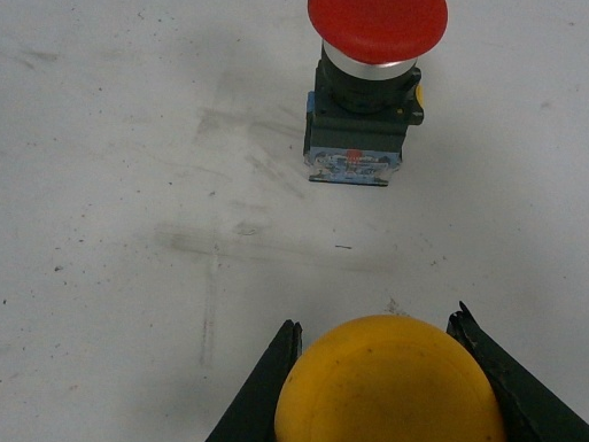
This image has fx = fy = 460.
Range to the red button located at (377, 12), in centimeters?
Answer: About 11.9cm from the camera.
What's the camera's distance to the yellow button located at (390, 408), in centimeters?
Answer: I'd say 6.8cm.
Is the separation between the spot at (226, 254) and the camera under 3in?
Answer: no
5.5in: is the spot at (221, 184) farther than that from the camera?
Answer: yes
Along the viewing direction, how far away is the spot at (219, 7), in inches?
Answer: Around 8.7in.
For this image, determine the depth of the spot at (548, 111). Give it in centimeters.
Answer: Maybe 19.8cm.
